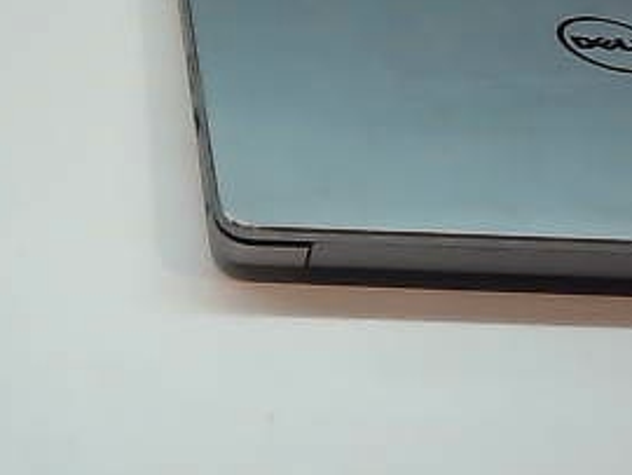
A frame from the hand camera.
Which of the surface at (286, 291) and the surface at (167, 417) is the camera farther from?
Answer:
the surface at (286, 291)
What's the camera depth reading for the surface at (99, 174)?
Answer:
33.4 cm
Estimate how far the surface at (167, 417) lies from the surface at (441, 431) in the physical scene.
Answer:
7.0 cm
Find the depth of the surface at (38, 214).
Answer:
31.4 cm
